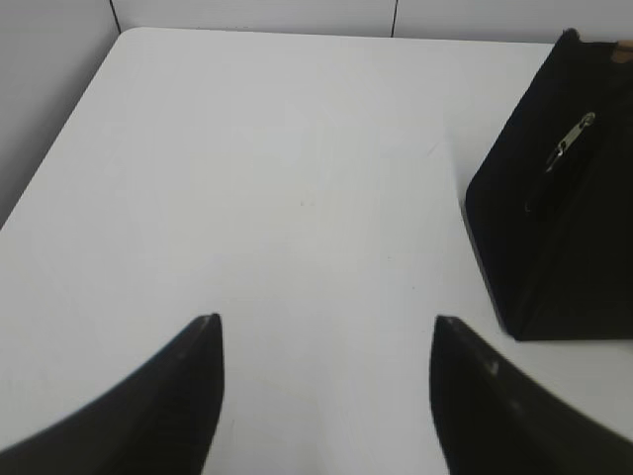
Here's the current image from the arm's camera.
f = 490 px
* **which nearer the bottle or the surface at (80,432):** not in the image
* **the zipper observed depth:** 29.6 centimeters
